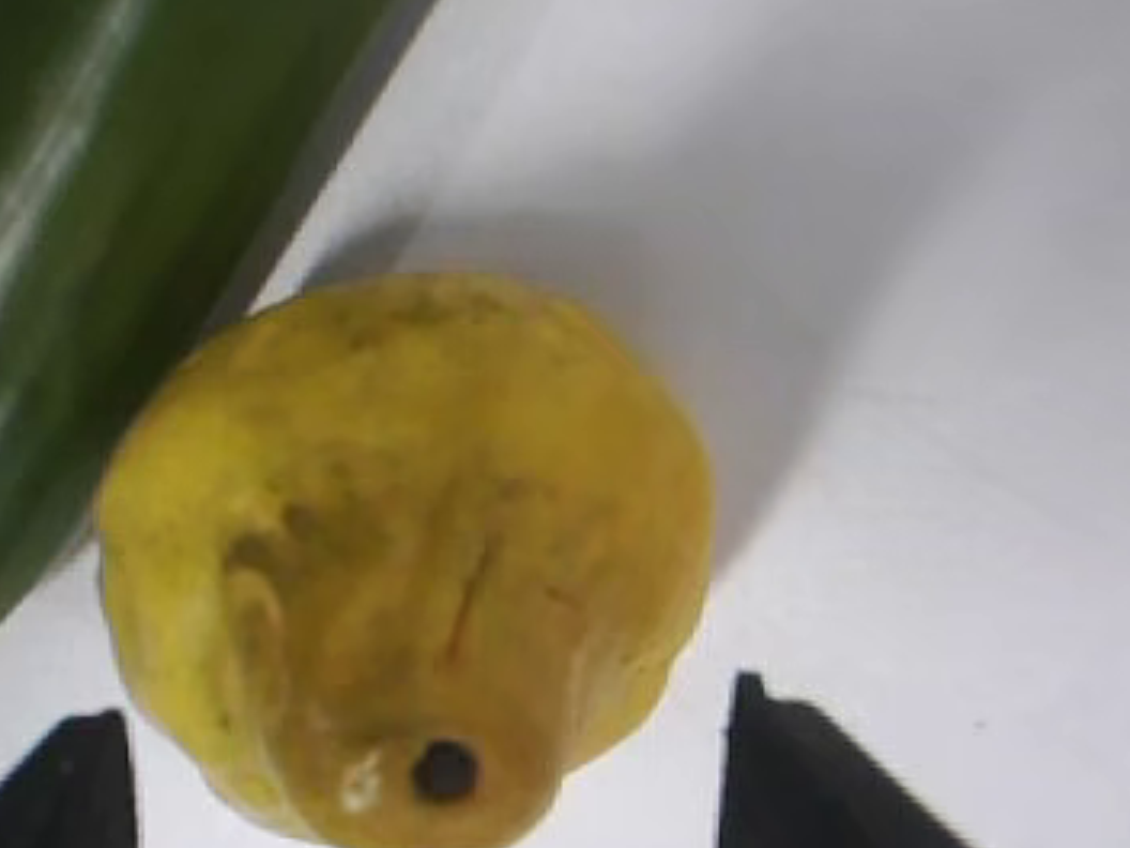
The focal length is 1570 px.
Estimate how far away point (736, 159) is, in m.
0.201
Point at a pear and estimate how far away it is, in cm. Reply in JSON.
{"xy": [412, 563], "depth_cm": 14.8}
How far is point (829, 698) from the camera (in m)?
0.212
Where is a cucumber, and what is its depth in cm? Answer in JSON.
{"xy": [101, 178], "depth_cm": 18.5}
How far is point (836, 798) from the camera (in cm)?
10.0
